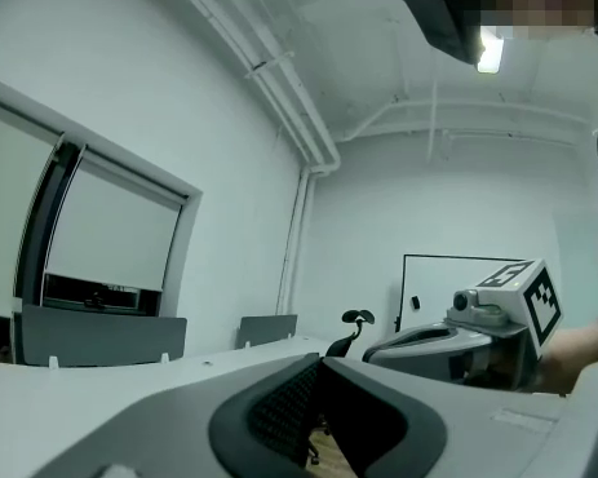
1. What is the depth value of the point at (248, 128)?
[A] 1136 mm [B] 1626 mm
B
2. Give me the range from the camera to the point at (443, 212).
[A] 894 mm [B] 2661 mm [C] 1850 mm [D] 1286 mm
C
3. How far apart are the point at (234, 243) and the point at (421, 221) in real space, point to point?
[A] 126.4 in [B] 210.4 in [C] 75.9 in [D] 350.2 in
C
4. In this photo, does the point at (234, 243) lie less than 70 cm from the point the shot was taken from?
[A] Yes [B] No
B
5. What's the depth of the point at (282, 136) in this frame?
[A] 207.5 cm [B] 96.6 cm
A
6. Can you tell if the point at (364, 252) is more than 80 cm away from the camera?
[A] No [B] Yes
B
